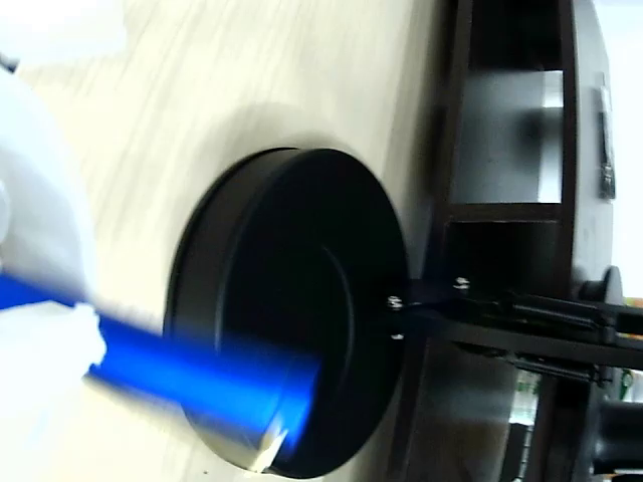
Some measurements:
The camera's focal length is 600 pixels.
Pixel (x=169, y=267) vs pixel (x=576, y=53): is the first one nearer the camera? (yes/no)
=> yes
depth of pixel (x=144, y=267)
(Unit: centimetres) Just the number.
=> 21.0
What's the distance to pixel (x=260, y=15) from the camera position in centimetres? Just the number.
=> 25.6
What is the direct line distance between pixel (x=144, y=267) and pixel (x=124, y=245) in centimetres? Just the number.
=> 1.3
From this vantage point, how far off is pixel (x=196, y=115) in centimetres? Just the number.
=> 22.8
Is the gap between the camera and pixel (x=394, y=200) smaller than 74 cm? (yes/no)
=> yes
